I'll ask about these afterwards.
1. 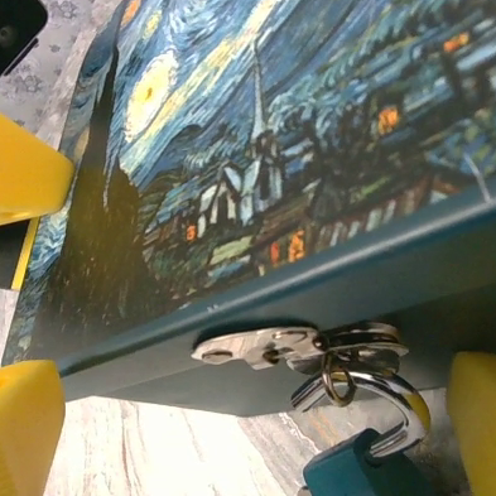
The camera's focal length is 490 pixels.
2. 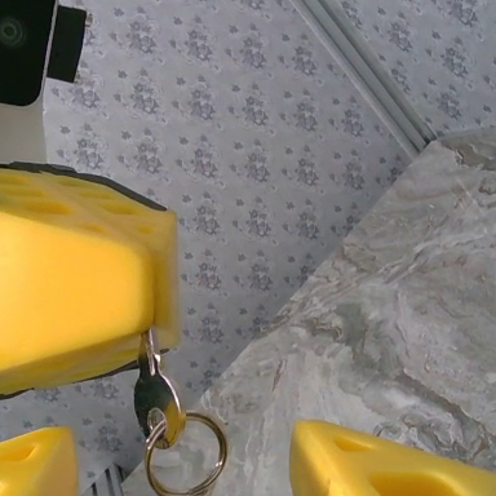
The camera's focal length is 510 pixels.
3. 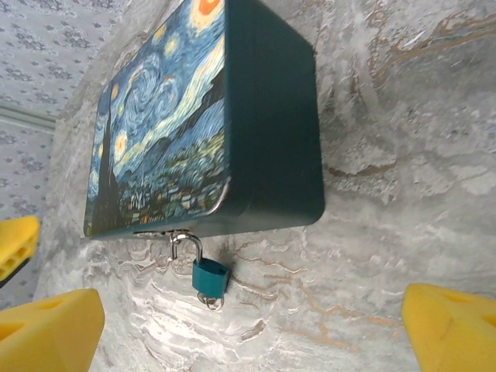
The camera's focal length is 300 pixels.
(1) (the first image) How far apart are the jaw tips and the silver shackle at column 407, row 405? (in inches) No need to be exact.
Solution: Roughly 1 inch.
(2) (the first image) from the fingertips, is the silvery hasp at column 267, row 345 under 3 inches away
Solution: yes
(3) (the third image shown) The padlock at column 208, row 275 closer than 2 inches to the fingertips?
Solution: no
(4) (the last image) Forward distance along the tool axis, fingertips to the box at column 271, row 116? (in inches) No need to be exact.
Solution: 3 inches from the fingertips.
